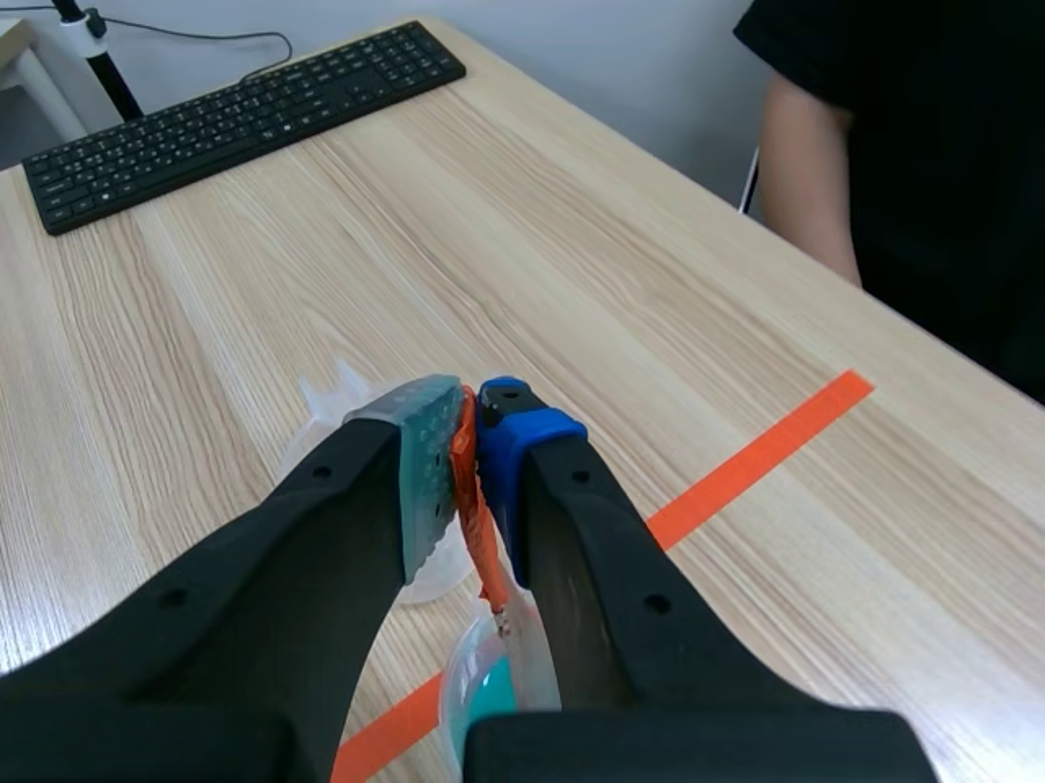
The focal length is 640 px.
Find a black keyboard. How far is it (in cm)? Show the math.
Pixel: (245, 111)
Edges: (33, 200), (440, 42)
Size in the image = √((440 − 33)² + (200 − 42)²) = 437 px
Physical size ≈ 42.2 cm
Depth = focal length × physical size ÷ size in the image = 640 × 42.2 ÷ 437 = 61.8 cm
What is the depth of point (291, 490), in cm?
8.5
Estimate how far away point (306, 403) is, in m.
0.43
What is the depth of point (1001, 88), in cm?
46.2
